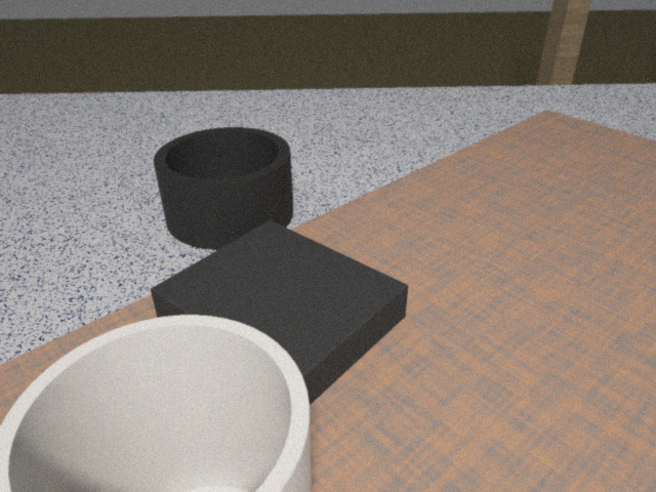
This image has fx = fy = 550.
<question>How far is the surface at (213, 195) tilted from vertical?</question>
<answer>0°</answer>
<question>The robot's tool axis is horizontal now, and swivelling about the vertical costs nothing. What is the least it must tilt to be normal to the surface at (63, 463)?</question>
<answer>1°</answer>
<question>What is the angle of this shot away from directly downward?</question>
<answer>56°</answer>
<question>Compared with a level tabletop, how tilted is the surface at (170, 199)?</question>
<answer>90°</answer>
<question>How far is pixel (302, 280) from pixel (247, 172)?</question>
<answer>6 inches</answer>
